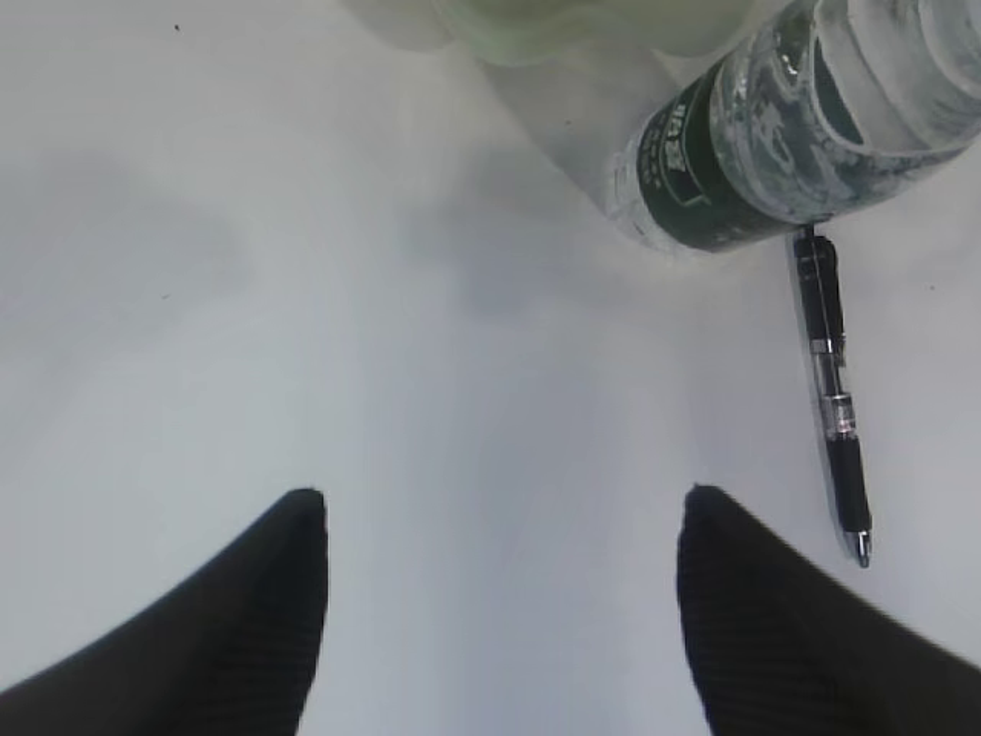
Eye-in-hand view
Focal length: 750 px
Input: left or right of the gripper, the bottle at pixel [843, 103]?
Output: right
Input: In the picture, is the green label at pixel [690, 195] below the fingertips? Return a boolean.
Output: false
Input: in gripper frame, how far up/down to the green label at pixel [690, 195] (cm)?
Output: 3.2cm up
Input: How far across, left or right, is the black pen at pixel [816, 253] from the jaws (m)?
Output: 0.130m right
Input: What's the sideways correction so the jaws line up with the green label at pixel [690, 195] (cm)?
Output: 5.9cm right
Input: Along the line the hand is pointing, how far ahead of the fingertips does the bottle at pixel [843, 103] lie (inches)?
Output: 3.1in
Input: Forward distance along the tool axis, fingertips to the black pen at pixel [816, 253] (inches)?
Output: 8.0in
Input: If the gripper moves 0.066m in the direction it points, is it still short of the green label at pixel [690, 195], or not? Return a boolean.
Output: true
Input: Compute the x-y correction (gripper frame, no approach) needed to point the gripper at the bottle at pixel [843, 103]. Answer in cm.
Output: 7.6cm right, 6.2cm up
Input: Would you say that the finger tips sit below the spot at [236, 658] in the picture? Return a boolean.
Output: false
